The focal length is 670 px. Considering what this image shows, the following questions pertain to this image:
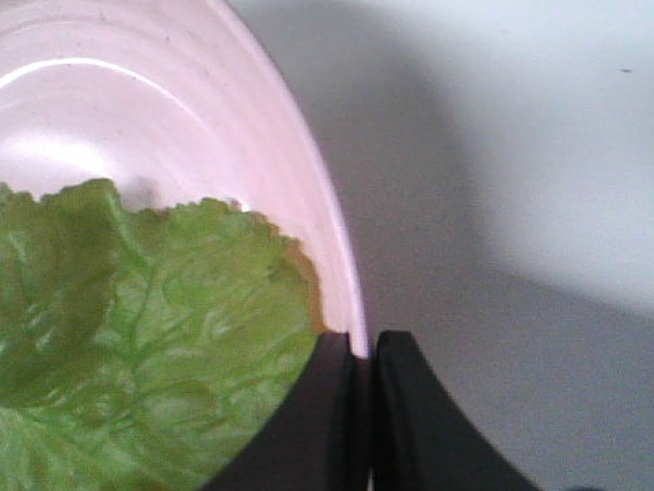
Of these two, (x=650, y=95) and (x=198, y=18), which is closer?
(x=198, y=18)

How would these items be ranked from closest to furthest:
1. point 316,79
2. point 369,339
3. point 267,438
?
1. point 267,438
2. point 369,339
3. point 316,79

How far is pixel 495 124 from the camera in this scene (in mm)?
191

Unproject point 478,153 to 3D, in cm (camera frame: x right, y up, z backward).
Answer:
(4.4, 2.7, -19.2)

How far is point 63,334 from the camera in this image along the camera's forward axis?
0.539 ft

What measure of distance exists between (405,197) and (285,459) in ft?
0.43

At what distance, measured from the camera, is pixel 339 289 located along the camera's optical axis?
0.14 m

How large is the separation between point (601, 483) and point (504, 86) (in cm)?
11.0

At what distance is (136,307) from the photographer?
164 mm

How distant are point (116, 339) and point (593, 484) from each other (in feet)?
0.40

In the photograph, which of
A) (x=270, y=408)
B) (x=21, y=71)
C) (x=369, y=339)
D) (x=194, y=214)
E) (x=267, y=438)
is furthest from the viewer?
(x=21, y=71)

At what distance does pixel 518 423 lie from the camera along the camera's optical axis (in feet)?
0.59

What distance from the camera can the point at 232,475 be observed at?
0.07 meters

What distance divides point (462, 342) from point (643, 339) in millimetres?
47

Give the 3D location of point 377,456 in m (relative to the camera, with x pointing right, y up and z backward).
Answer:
(0.008, -0.032, -0.104)

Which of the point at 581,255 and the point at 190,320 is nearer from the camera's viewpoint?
the point at 190,320

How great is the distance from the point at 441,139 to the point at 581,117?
0.130 ft

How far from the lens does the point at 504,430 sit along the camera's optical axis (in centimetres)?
18.1

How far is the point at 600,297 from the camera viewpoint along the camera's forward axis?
0.574 ft

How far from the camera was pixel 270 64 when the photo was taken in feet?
0.46

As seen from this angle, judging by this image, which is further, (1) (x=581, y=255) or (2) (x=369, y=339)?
(1) (x=581, y=255)

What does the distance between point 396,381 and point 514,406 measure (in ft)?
0.31

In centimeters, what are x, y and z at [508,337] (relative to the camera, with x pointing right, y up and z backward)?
(4.9, -2.5, -18.3)
